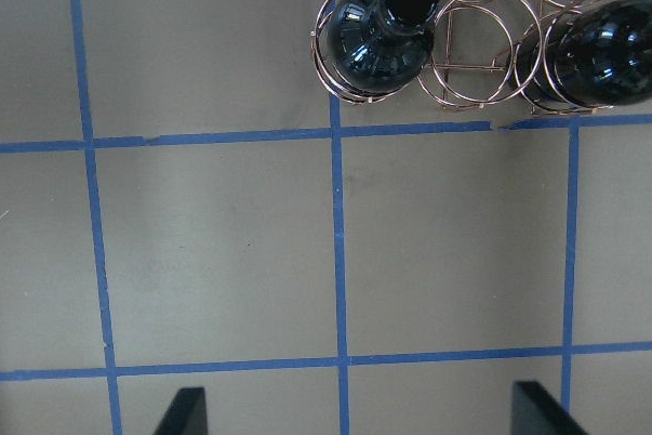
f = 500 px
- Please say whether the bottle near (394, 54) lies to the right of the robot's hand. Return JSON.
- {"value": true}
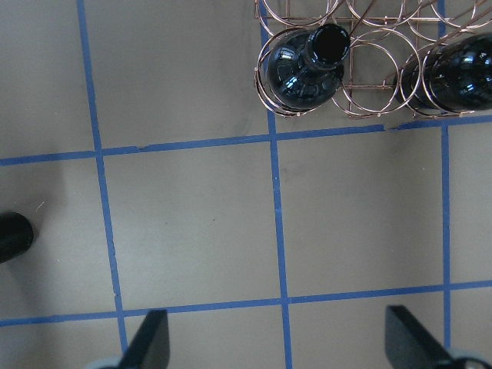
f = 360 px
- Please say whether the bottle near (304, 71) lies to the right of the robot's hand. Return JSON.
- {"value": true}
